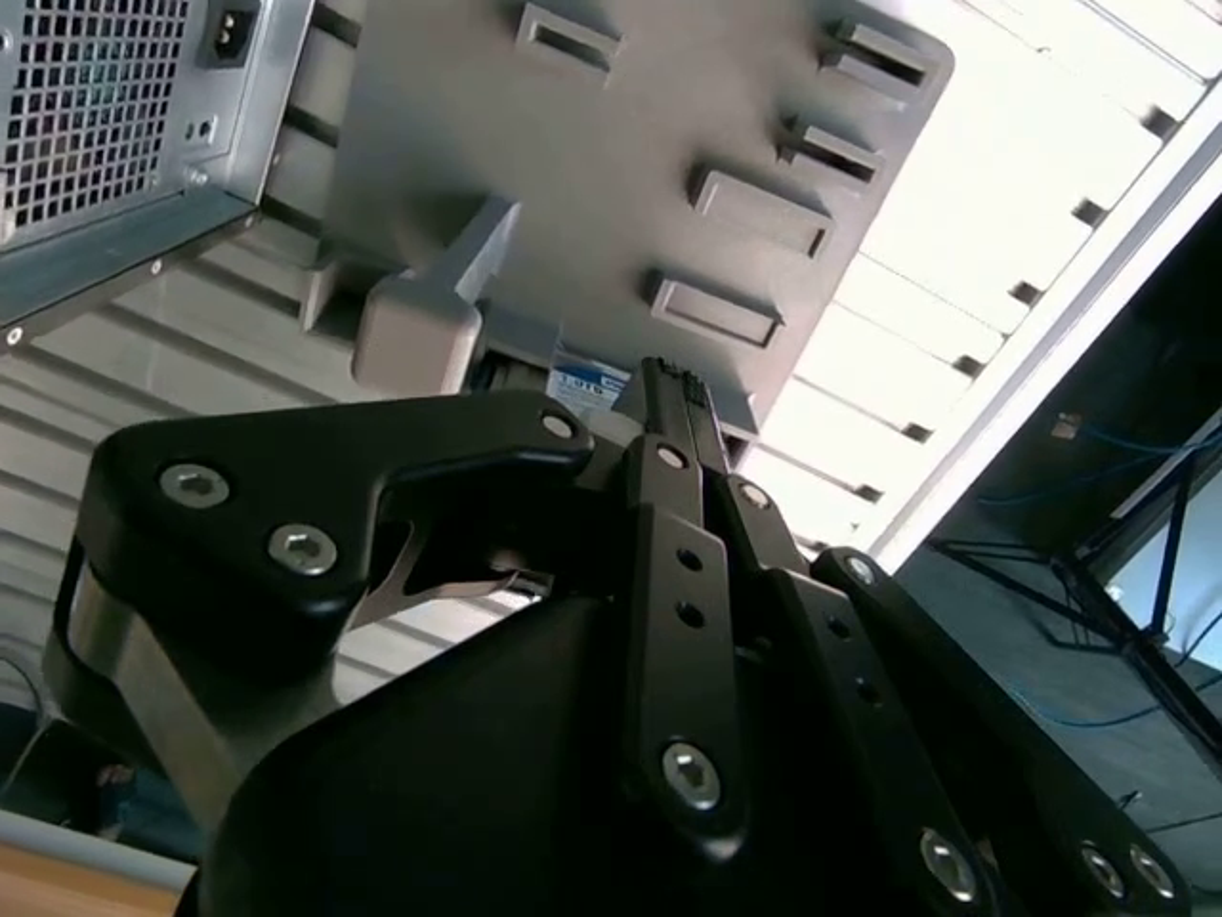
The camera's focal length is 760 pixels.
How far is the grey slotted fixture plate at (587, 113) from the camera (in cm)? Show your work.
Physical size ≈ 21.6 cm
Edges: (359, 48), (865, 230)
Size in the image = √((865 - 359)² + (230 - 48)²) = 538 px
Distance = focal length · physical size / size in the image = 760 · 21.6 / 538 = 30.5 cm
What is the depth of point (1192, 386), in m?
1.219
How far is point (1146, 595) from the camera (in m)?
1.237
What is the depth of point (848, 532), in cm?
40.2
